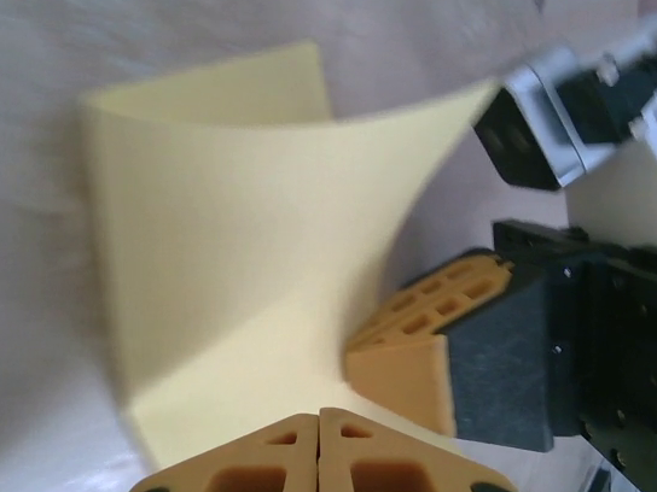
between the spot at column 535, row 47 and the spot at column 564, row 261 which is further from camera spot at column 535, row 47
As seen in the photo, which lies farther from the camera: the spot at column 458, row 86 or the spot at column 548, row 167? spot at column 458, row 86
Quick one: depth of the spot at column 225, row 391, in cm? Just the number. 12.8
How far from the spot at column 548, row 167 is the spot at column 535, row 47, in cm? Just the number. 18.5
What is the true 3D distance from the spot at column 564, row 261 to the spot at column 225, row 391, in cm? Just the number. 10.9
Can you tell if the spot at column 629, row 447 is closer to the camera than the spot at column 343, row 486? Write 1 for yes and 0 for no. 0
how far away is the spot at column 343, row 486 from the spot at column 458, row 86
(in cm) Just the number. 20.1
